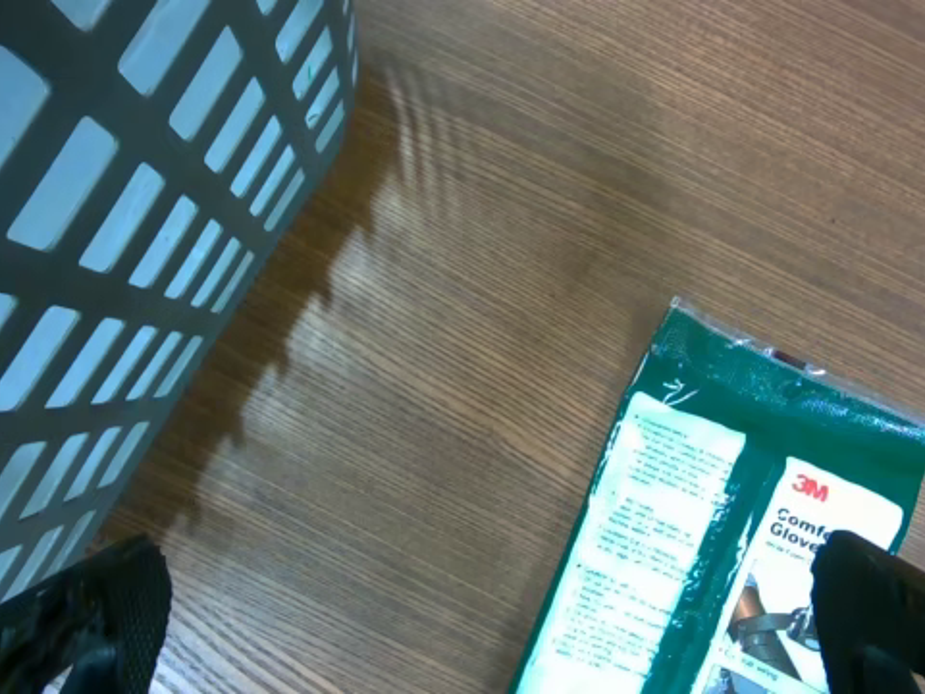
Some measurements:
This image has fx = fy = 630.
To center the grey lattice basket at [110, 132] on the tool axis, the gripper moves 75 mm to the left and 57 mm up.
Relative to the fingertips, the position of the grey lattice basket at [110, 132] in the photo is higher.
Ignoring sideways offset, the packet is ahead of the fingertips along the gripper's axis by 150 mm.
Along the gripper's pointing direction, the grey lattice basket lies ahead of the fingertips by 57 mm.
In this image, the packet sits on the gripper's right.
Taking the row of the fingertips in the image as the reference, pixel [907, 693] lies below it.
